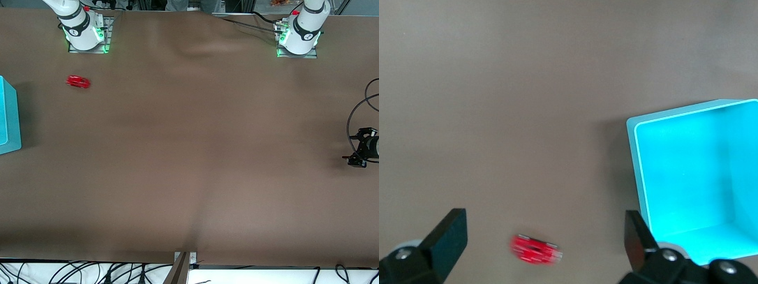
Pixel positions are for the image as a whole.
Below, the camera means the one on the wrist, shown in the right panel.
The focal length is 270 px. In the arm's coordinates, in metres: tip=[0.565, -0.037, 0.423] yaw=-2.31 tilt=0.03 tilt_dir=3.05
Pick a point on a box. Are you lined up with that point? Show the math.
Box: pixel (694, 112)
Where the gripper would land: (555, 118)
Offset right in the image ~ 0.259 m
Offset up in the image ~ 0.020 m
Image right, in the arm's axes = (cos(yaw), sin(yaw)) = (cos(-2.31), sin(-2.31)) = (-0.674, -0.739)
Image up, in the arm's axes = (-sin(yaw), cos(yaw)) = (0.739, -0.674)
Move = offset right * image right + offset up * image up = 0.259 * (-0.674, -0.739) + 0.020 * (0.739, -0.674) = (-0.160, -0.205) m
Goal = tip + move = (0.565, -0.037) + (-0.160, -0.205) = (0.405, -0.242) m
Length of the move = sqrt((-0.160)**2 + (-0.205)**2) = 0.260 m
Lined up (within 0.02 m)? 0.260 >= 0.02, so no
